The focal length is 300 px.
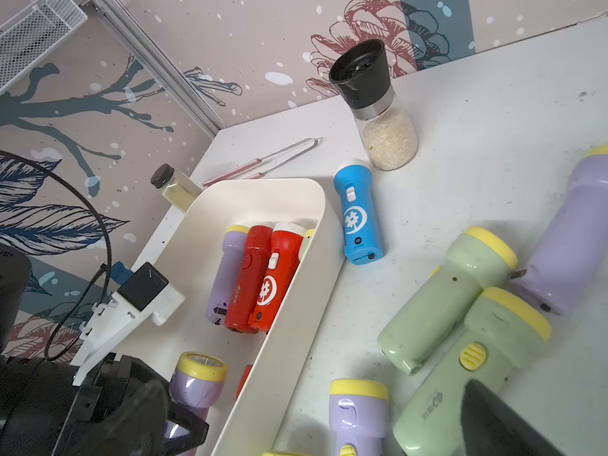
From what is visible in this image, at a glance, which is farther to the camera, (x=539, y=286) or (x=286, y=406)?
(x=286, y=406)

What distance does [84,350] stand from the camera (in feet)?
0.78

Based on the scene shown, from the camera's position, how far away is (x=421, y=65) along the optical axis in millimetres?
486

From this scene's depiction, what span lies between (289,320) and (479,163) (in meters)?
0.25

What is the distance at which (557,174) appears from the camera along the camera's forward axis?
0.859 ft

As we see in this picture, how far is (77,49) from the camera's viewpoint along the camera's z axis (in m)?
0.60

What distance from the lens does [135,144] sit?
692 millimetres

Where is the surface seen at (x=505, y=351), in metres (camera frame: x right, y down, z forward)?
(0.129, 0.074, 0.186)

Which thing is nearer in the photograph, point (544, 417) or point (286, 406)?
point (544, 417)

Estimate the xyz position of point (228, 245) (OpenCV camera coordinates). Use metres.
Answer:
(-0.101, 0.021, 0.403)

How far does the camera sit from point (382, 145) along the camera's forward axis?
0.35 m

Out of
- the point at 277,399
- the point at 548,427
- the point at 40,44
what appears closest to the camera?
the point at 548,427

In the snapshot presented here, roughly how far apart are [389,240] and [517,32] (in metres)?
0.34

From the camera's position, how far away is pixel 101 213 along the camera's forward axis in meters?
0.65

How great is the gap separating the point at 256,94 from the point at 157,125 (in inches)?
9.96

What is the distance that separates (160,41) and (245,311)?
2.081 feet

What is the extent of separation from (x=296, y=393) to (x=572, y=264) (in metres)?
0.24

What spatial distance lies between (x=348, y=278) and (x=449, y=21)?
383 mm

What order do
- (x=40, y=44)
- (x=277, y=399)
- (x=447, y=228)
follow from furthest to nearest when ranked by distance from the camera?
(x=40, y=44) → (x=447, y=228) → (x=277, y=399)

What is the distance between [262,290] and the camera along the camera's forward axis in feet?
1.09

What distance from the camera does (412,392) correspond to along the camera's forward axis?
9.26 inches

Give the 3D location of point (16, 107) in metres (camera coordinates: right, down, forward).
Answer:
(-0.513, -0.201, 0.544)

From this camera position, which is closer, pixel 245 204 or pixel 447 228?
pixel 447 228
